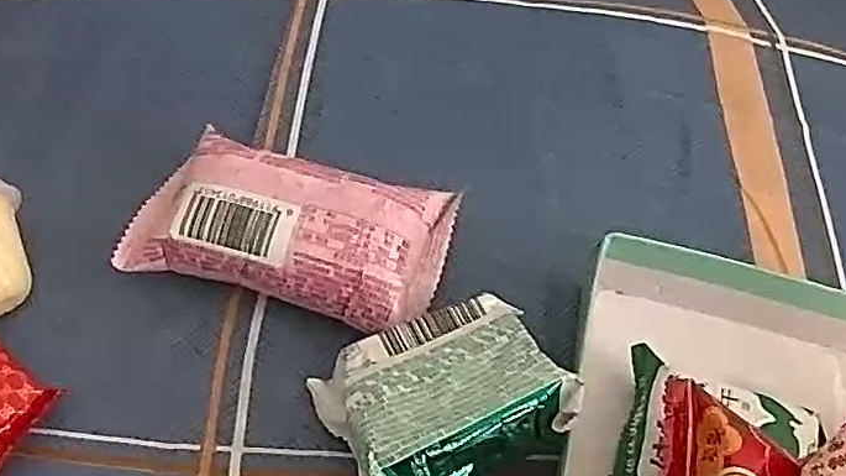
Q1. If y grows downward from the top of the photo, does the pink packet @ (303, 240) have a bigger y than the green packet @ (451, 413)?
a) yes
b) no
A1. b)

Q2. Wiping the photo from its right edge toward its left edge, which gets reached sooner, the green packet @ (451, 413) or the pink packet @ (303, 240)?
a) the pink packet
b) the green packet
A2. b)

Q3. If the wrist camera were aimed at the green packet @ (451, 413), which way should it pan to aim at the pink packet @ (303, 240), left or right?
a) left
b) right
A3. a)

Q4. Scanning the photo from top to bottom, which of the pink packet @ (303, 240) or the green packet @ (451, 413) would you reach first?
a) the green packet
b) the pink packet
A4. b)

